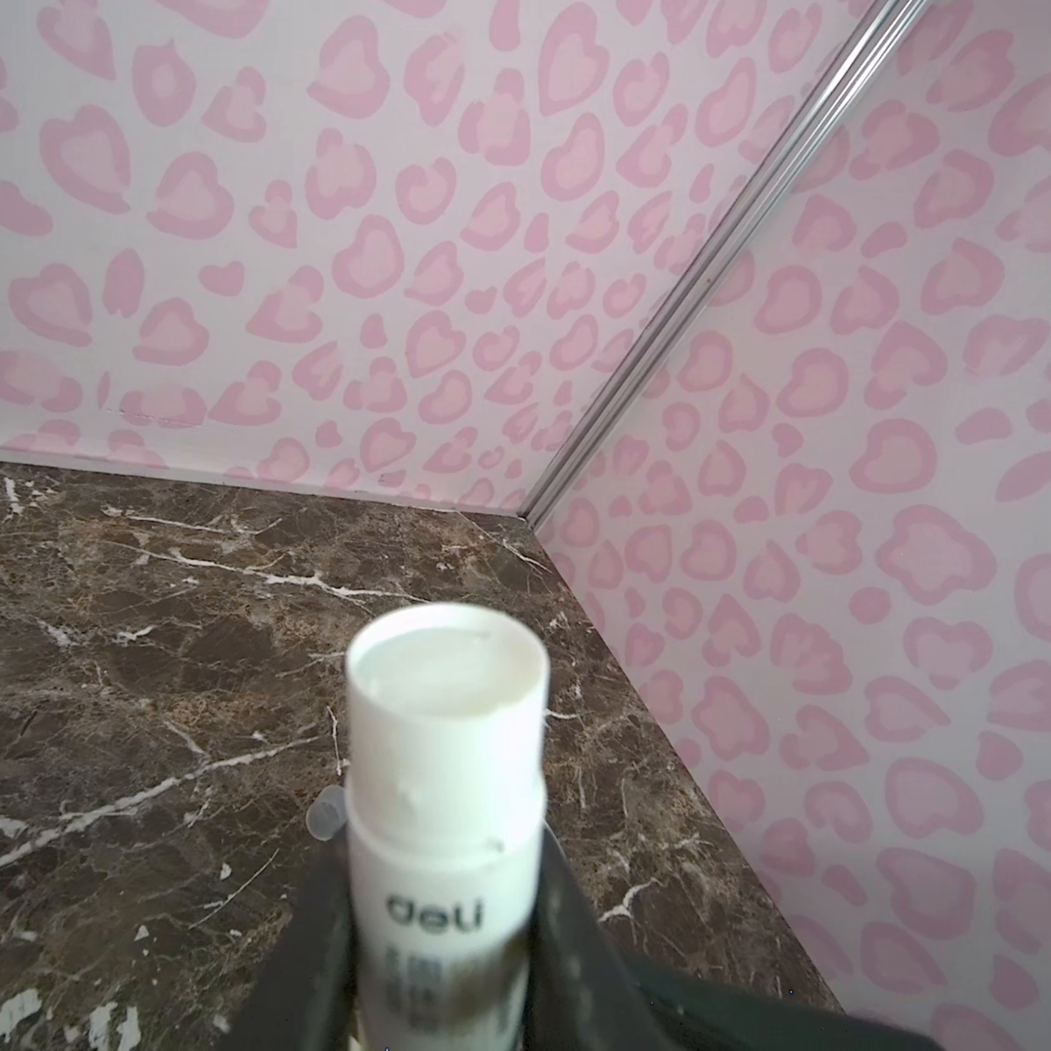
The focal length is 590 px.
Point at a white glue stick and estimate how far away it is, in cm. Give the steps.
Location: (446, 666)
Opposite edges: (347, 827), (542, 827)
Size in pixels = 542 − 347 = 195 px
Real size ≈ 2.3 cm
Depth = focal length × real size / size in pixels = 590 × 2.3 / 195 = 7.0 cm
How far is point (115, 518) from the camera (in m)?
0.508
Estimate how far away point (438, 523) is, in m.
0.755
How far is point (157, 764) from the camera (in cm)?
38.8
